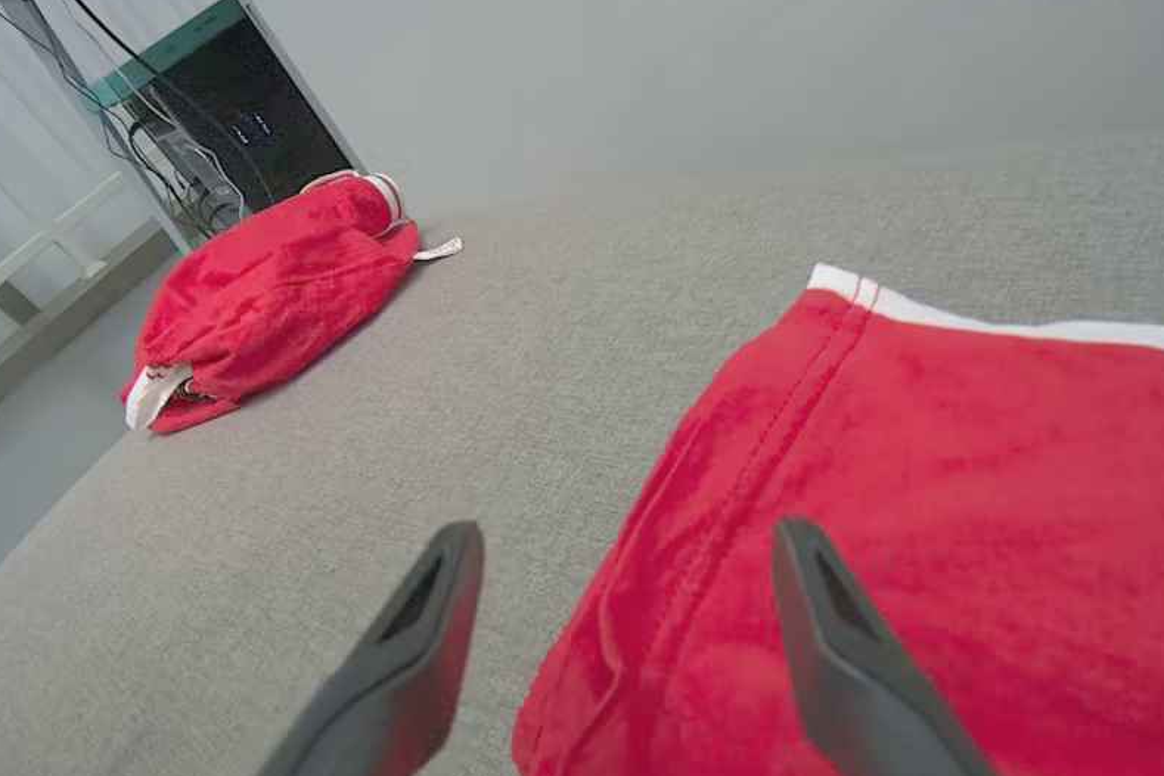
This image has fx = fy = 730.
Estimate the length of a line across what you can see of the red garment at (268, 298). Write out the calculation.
True size ≈ 18.8 cm
Endpoints: (135, 374), (403, 221)
Apparent size = √((403 − 135)² + (374 − 221)²) = 309 px
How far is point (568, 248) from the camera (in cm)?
37.9
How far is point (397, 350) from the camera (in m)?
0.370
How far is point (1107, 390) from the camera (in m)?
0.172
